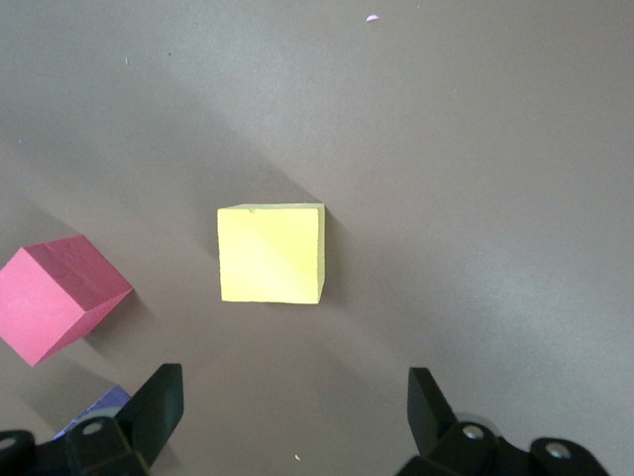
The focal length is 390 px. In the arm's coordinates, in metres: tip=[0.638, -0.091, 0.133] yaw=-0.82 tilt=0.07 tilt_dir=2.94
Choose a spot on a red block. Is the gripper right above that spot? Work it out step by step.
Red block: pixel (60, 287)
Going straight down, the gripper lands at: (316, 299)
Gap right in the image ≈ -0.164 m
Gap up in the image ≈ 0.025 m
Image right, in the arm's axes = (cos(yaw), sin(yaw)) = (cos(-0.82), sin(-0.82)) = (0.682, -0.731)
Image up, in the arm's axes = (-sin(yaw), cos(yaw)) = (0.731, 0.682)
Move = gap right × image right + gap up × image up = -0.164 × (0.682, -0.731) + 0.025 × (0.731, 0.682) = (-0.094, 0.137) m
New position = tip + move = (0.638, -0.091) + (-0.094, 0.137) = (0.544, 0.046) m
Length of the move = √((-0.094)² + 0.137²) = 0.166 m
Lined up (within 0.02 m)? 0.166 ≥ 0.02, so no
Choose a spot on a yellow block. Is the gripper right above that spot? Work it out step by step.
Yellow block: pixel (271, 243)
Going straight down, the gripper lands at: (316, 299)
Gap right in the image ≈ -0.022 m
Gap up in the image ≈ 0.052 m
Image right, in the arm's axes = (cos(yaw), sin(yaw)) = (cos(-0.82), sin(-0.82)) = (0.682, -0.731)
Image up, in the arm's axes = (-sin(yaw), cos(yaw)) = (0.731, 0.682)
Move = gap right × image right + gap up × image up = -0.022 × (0.682, -0.731) + 0.052 × (0.731, 0.682) = (0.023, 0.052) m
New position = tip + move = (0.638, -0.091) + (0.023, 0.052) = (0.661, -0.039) m
Length of the move = √(0.023² + 0.052²) = 0.057 m
Lined up (within 0.02 m)? 0.057 ≥ 0.02, so no
